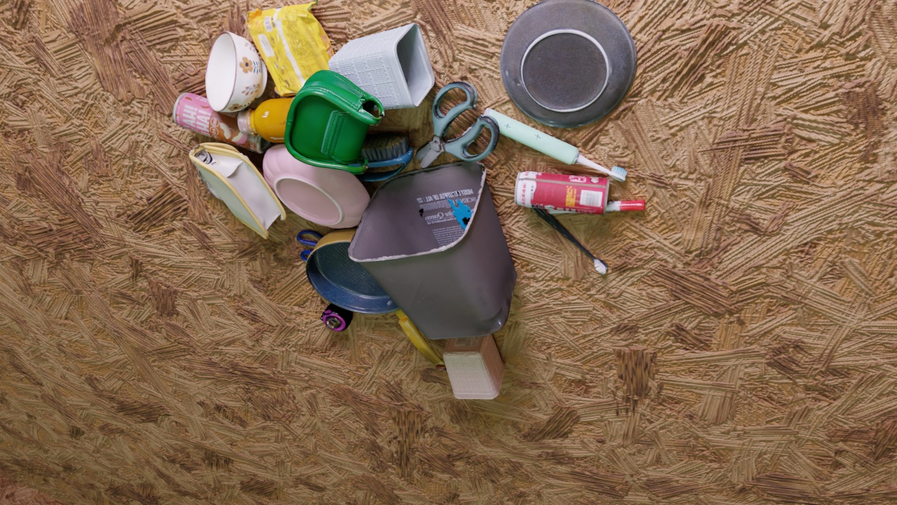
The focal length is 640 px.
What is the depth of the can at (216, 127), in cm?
102.3
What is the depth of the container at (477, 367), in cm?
121.5
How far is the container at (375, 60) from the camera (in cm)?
87.9
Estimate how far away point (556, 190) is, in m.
0.92
